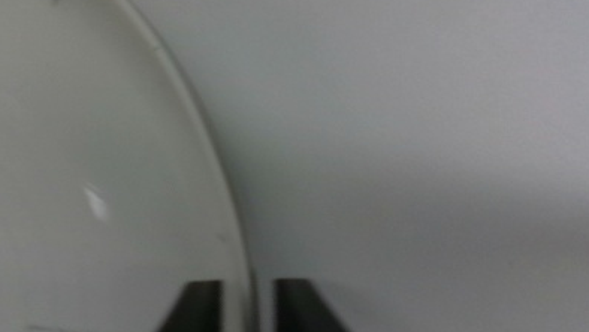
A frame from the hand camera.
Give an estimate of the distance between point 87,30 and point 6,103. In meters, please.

approximately 0.023 m

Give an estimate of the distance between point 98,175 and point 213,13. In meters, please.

approximately 0.041 m

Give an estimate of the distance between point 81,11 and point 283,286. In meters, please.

approximately 0.071 m

